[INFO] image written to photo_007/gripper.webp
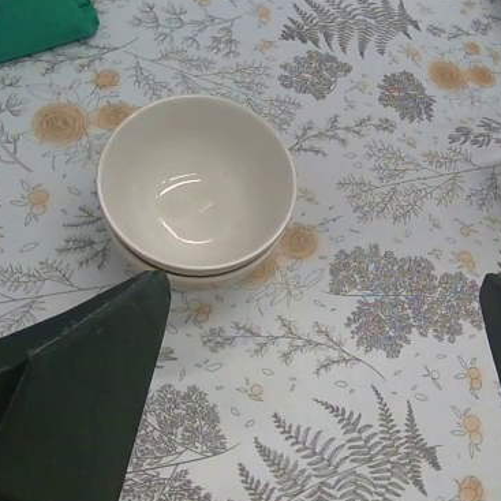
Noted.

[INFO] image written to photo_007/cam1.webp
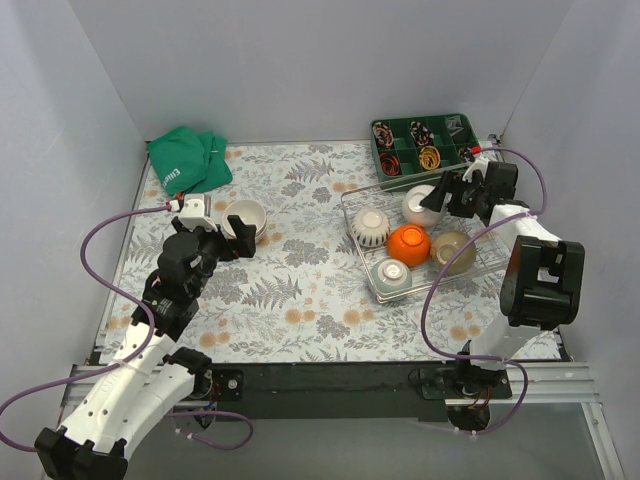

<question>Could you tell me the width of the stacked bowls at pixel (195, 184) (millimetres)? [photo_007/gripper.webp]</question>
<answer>Approx. 117 mm</answer>
